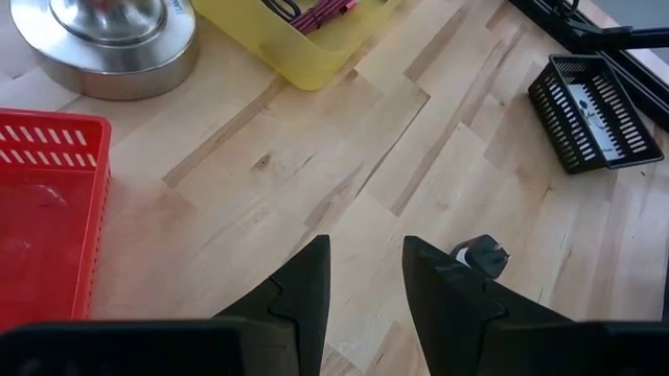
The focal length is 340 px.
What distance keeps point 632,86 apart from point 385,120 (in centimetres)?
44.1

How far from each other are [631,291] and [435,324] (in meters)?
0.44

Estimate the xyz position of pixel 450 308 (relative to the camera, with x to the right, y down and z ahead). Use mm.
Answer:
(24, 25, 72)

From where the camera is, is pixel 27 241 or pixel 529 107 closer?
pixel 27 241

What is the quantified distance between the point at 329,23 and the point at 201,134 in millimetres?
199

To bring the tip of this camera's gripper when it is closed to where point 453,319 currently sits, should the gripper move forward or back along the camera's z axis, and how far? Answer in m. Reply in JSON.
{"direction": "back", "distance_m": 0.039}

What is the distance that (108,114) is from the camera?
269 mm

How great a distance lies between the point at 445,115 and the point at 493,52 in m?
0.15

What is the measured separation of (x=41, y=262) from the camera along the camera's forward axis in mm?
219

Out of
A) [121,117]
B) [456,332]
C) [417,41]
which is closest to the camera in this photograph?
[456,332]

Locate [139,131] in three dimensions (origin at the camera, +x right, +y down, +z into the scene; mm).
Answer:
(-160, -48, 272)

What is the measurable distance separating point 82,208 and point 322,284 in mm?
237

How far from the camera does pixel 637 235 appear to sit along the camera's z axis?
418 millimetres

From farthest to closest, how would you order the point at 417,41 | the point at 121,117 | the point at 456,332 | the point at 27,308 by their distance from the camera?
the point at 417,41 → the point at 121,117 → the point at 27,308 → the point at 456,332

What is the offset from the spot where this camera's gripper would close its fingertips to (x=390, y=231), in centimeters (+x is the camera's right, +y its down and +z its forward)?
(3.8, 1.8, 20.2)

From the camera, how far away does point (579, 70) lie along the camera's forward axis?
451mm

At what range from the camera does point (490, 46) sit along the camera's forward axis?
0.46 meters

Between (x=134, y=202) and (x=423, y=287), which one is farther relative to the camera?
(x=134, y=202)

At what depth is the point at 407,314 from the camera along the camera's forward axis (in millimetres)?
288

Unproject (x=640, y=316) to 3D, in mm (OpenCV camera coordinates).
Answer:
(334, 139, 370)

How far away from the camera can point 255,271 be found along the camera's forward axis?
0.26 metres

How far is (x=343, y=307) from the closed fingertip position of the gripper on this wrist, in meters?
0.18

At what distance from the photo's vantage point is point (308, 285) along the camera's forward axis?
2.77 inches

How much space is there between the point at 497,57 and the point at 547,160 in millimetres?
156

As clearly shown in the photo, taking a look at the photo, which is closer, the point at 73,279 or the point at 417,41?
the point at 73,279

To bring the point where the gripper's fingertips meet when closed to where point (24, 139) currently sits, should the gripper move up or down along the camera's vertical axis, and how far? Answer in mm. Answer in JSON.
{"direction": "up", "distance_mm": 51}

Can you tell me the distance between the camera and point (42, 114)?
200 millimetres
